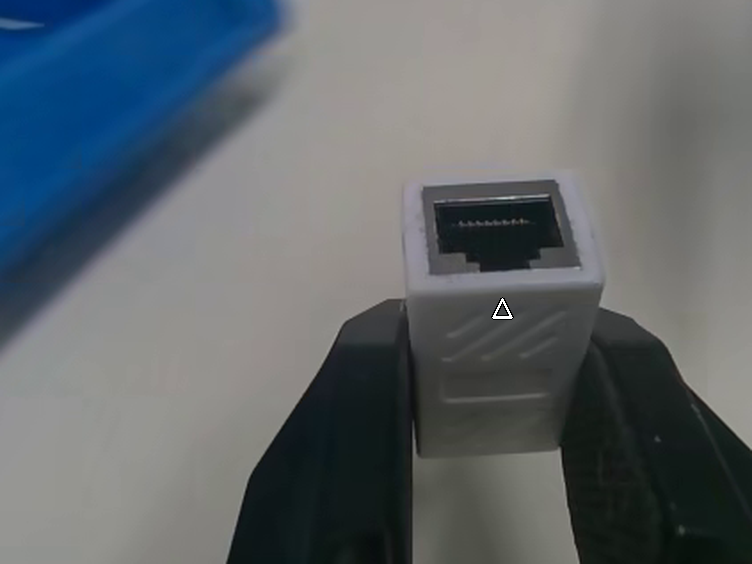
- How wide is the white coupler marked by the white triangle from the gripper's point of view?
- About 0.020 m
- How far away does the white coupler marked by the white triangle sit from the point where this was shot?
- About 0.074 m
